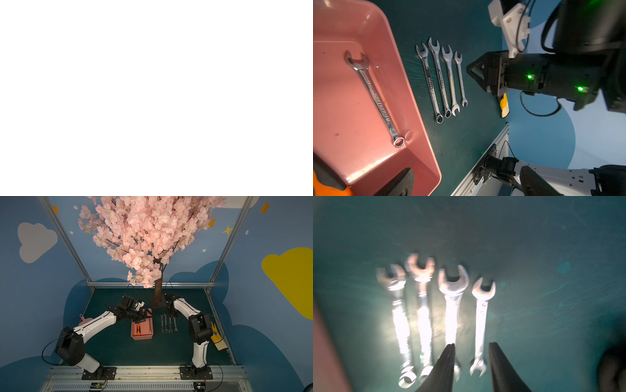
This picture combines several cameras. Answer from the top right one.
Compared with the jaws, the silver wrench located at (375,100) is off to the left.
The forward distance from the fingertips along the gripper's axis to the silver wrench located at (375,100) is 9.1 cm.
